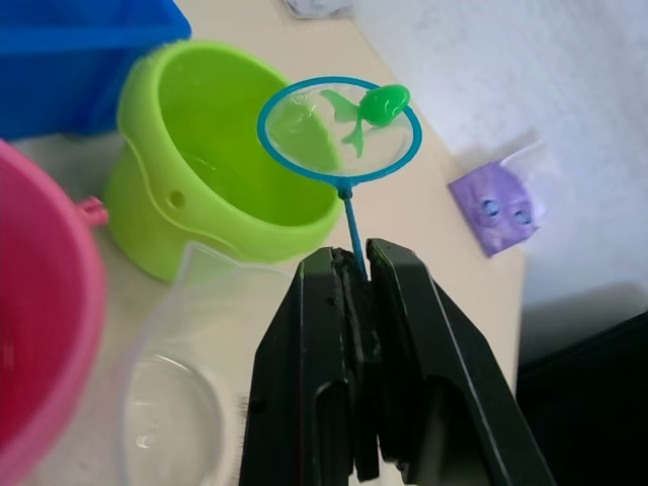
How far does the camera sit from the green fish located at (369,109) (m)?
~0.180 m
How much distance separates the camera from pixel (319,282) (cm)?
~7.2 cm
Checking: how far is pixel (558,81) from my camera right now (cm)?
~59.4 cm
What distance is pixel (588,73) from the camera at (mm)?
~574 mm
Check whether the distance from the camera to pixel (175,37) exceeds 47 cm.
no
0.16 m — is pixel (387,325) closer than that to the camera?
yes
